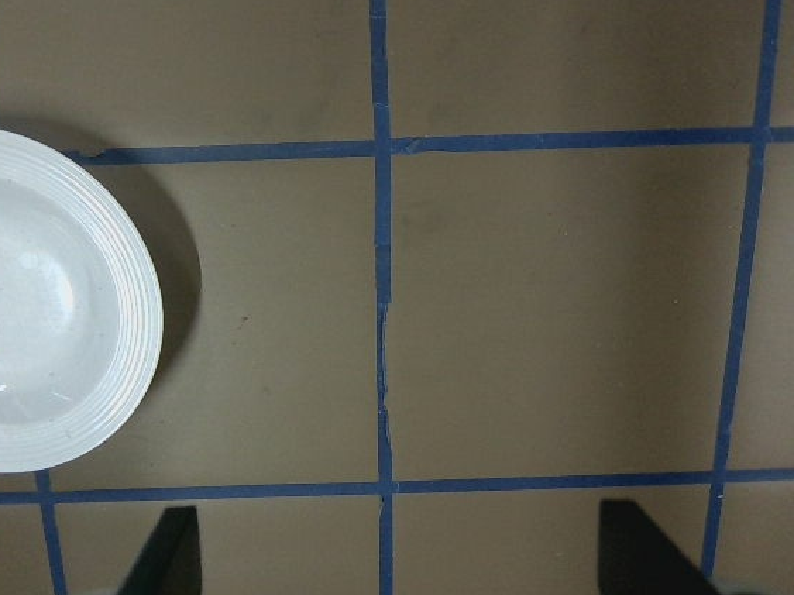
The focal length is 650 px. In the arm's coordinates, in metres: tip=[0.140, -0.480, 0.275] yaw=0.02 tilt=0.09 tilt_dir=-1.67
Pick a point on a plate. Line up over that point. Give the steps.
Plate: pixel (27, 316)
Spot straight below the gripper: (369, 293)
Gap right in the picture ≈ -0.226 m
Gap up in the picture ≈ -0.011 m
Picture right, in the arm's axes = (cos(yaw), sin(yaw)) = (cos(0.02), sin(0.02)) = (1.000, 0.020)
Picture up, in the arm's axes = (-sin(yaw), cos(yaw)) = (-0.020, 1.000)
Move = gap right * picture right + gap up * picture up = -0.226 * (1.000, 0.020) + (-0.011) * (-0.020, 1.000) = (-0.226, -0.016) m
Target = tip + move = (0.140, -0.480) + (-0.226, -0.016) = (-0.086, -0.496) m
Length of the move = sqrt((-0.226)^2 + (-0.016)^2) = 0.227 m
Lined up before the move (within 0.02 m)? 0.227 >= 0.02, so no
